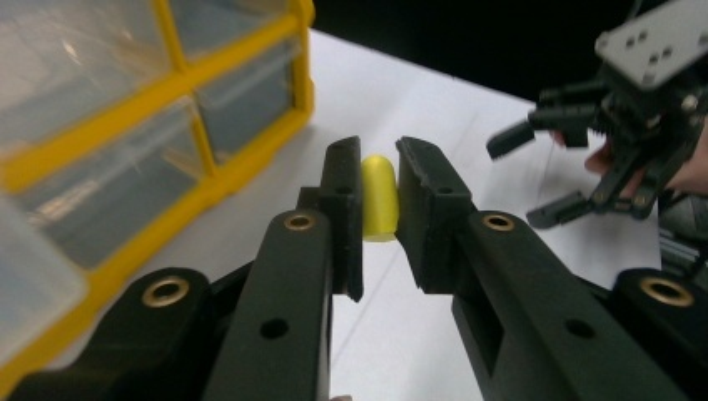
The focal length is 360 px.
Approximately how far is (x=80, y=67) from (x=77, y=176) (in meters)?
0.060

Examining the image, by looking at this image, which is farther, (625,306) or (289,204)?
(289,204)

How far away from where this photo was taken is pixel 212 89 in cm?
25.7

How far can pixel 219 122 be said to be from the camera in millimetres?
285

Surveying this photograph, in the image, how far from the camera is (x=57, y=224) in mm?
206

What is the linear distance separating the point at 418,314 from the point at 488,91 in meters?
0.339

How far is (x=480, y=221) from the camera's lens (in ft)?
0.255

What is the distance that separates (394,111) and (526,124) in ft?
0.532

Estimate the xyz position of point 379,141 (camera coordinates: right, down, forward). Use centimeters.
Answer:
(2.8, -6.4, 39.2)

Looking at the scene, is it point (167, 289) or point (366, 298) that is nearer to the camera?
point (167, 289)

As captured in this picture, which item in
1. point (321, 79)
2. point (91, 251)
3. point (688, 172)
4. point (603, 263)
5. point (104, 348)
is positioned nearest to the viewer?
point (104, 348)

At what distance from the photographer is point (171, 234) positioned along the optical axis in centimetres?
27.6

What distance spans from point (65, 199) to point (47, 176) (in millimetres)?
25

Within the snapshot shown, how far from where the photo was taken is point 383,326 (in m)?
0.255

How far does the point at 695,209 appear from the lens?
1.406 meters

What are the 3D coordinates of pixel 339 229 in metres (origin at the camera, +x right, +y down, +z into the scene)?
(-0.003, 0.007, 0.083)

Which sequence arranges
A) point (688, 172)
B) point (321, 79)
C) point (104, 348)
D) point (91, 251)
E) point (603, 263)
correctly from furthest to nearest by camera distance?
point (321, 79) → point (603, 263) → point (688, 172) → point (91, 251) → point (104, 348)

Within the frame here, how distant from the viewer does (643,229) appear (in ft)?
1.107

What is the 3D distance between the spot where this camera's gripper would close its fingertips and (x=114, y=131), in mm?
175

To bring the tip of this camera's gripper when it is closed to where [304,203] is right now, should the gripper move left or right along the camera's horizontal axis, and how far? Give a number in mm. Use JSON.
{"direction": "left", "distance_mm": 17}

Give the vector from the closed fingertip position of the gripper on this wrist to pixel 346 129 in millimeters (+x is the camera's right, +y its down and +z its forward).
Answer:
(-13, -74, 294)

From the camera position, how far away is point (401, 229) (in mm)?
99

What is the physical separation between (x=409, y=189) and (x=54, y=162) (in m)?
0.191

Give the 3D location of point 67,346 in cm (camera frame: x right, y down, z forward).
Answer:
(-18.2, 9.3, 22.9)

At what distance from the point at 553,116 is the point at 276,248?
30.9cm

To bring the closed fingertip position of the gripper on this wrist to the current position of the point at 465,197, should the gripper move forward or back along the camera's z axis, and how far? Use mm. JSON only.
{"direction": "back", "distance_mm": 27}

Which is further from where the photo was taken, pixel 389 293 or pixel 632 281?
pixel 389 293
